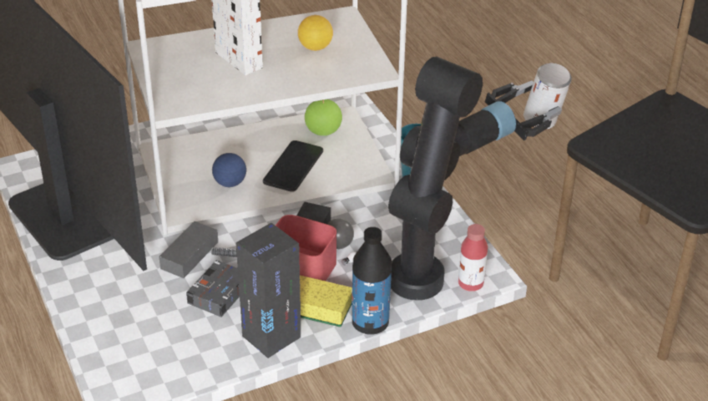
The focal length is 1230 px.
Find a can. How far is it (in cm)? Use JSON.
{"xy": [548, 91], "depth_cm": 231.0}
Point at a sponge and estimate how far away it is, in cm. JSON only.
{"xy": [324, 301], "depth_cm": 211.7}
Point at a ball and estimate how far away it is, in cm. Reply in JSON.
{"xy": [342, 232], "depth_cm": 223.6}
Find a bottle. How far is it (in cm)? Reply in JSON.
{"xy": [472, 259], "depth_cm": 214.3}
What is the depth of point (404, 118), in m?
3.980
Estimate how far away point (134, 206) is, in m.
2.003
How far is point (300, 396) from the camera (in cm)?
306.4
